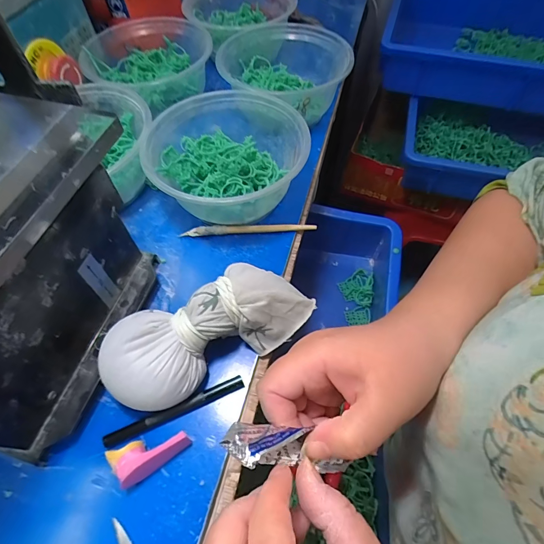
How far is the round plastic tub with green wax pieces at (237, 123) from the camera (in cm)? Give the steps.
Edges: (139, 150), (310, 150)
Actual size parallel to the image plane ≈ 15.2 cm
Size in the image = 310 − 139 = 171 px
Focal length ≈ 350 px
Distance from the camera = focal length × actual size / size in the image = 350 × 15.2 / 171 = 31.1 cm
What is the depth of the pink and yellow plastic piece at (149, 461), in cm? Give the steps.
Edges: (113, 472), (188, 435)
Actual size parallel to the image plane ≈ 5.1 cm
Size in the image = √((188 − 113)² + (472 − 435)²) = 84 px
Distance from the camera = focal length × actual size / size in the image = 350 × 5.1 / 84 = 21.2 cm
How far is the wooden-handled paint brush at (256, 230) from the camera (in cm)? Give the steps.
Edges: (183, 232), (316, 225)
Actual size parallel to the image plane ≈ 11.8 cm
Size in the image = √((316 − 183)² + (232 − 225)²) = 133 px
Distance from the camera = focal length × actual size / size in the image = 350 × 11.8 / 133 = 31.1 cm
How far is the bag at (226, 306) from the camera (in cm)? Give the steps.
Edges: (103, 385), (296, 288)
Actual size parallel to the image plane ≈ 15.0 cm
Size in the image = √((296 − 103)² + (385 − 288)²) = 216 px
Distance from the camera = focal length × actual size / size in the image = 350 × 15.0 / 216 = 24.3 cm
